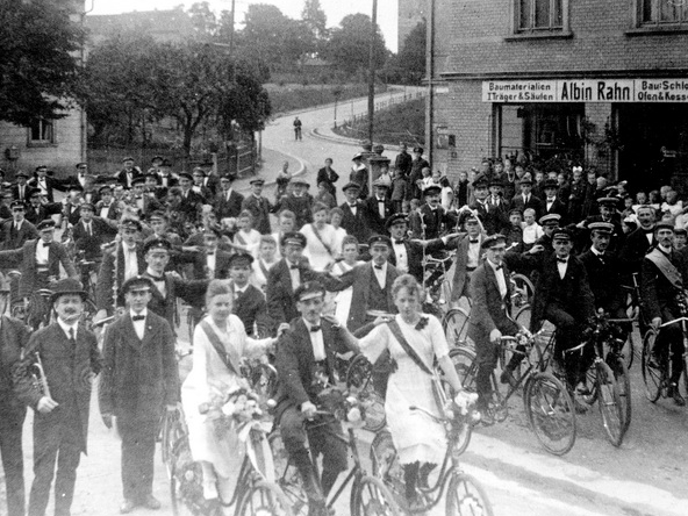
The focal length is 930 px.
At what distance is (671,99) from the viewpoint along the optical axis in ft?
71.0

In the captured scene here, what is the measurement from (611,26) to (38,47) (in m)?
18.2

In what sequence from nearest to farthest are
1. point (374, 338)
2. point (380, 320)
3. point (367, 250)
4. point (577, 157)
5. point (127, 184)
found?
point (374, 338)
point (380, 320)
point (367, 250)
point (127, 184)
point (577, 157)

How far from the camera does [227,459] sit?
22.6 ft

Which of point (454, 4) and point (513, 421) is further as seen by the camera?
point (454, 4)

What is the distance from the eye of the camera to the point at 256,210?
49.1ft

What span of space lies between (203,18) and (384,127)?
25316 mm

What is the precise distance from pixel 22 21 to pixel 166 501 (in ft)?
82.2

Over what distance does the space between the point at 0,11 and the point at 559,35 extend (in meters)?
17.1

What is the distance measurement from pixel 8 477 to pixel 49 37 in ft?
83.9

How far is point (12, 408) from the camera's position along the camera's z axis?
7136 millimetres

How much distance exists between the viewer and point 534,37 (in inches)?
911

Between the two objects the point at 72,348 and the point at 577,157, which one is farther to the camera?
the point at 577,157

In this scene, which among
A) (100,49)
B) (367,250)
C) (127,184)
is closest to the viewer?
(367,250)

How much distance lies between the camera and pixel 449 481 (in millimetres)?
6569

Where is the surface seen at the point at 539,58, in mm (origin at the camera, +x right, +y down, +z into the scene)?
(4834, -4928, 23195)

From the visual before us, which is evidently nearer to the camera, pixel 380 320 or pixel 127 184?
pixel 380 320

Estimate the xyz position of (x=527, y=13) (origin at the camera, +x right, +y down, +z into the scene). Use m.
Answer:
(4.57, -6.11, 23.41)

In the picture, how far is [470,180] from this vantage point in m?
22.9

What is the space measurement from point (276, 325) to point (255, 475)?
366 cm

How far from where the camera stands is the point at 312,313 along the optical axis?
7.23 metres

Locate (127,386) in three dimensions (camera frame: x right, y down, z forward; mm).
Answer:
(-1780, 1054, 7634)

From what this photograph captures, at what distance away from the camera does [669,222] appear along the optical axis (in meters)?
11.2
